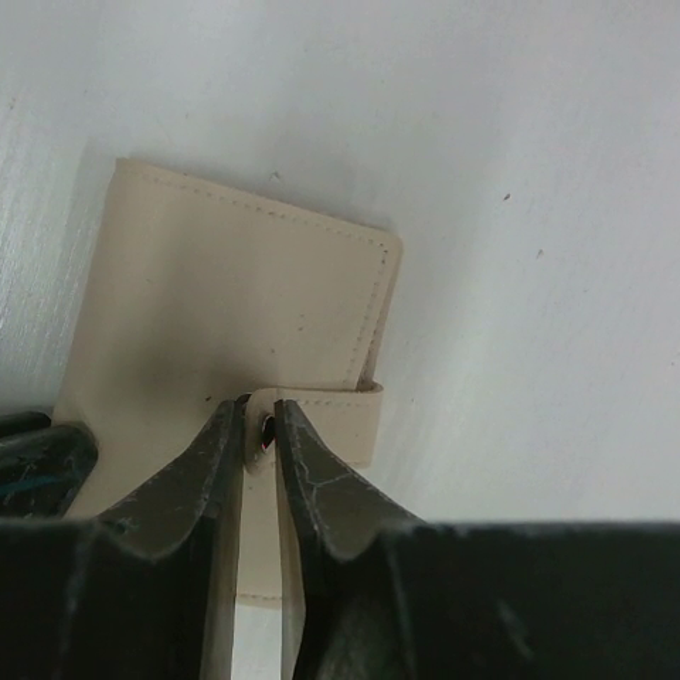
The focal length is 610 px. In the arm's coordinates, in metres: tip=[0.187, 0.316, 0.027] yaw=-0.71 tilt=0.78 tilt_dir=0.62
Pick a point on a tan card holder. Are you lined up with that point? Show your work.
Tan card holder: pixel (238, 284)
Where the gripper would land if lowered straight down: (251, 405)
Offset right in the picture ≈ -0.003 m
Offset up in the picture ≈ 0.031 m
Picture right, in the arm's axes = (cos(yaw), sin(yaw)) = (cos(-0.71), sin(-0.71)) = (0.758, -0.652)
Picture up, in the arm's axes = (-sin(yaw), cos(yaw)) = (0.652, 0.758)
Move = offset right × picture right + offset up × picture up = -0.003 × (0.758, -0.652) + 0.031 × (0.652, 0.758) = (0.018, 0.025) m
New position = tip + move = (0.187, 0.316) + (0.018, 0.025) = (0.205, 0.341) m
Distance to move = √(0.018² + 0.025²) = 0.031 m
Lined up (within 0.02 m)? 0.031 ≥ 0.02, so no
